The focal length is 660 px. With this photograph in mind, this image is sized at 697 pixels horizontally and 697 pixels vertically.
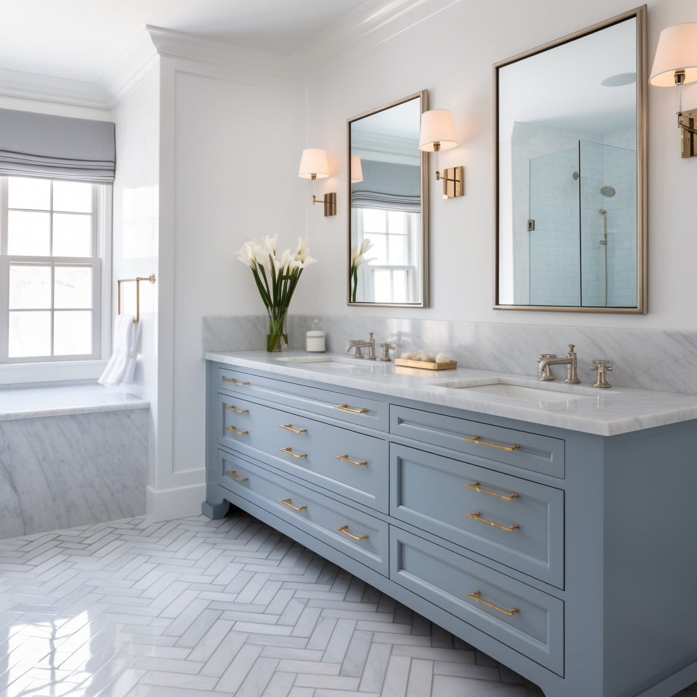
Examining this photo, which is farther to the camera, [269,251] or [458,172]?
[269,251]

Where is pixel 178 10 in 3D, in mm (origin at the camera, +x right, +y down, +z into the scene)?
(-832, -1655, 3232)

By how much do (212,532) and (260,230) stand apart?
1.72 metres

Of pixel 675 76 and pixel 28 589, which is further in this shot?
pixel 28 589

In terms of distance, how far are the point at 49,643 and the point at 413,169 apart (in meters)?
2.43

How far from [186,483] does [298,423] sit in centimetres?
111

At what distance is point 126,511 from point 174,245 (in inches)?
58.6

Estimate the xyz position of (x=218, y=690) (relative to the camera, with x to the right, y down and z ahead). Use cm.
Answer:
(-40, 105, 202)

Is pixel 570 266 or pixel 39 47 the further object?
pixel 39 47

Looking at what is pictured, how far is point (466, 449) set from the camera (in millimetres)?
2051

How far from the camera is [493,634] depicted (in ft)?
6.48

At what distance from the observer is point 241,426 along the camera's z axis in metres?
3.39

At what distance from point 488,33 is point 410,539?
205 centimetres

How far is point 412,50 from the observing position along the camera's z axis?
3125 millimetres

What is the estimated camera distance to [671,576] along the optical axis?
1.86 meters

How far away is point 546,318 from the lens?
253cm

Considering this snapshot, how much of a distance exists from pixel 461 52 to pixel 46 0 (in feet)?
6.46

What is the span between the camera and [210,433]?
3701 mm

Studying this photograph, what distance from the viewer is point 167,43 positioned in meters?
3.49

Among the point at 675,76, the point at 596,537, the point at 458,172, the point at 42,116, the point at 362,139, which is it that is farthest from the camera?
the point at 42,116

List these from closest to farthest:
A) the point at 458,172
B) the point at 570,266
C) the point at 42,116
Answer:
the point at 570,266 → the point at 458,172 → the point at 42,116

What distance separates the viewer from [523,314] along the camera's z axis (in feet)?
8.59

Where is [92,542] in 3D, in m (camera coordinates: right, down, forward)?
(-1.27, 0.96, 3.28)
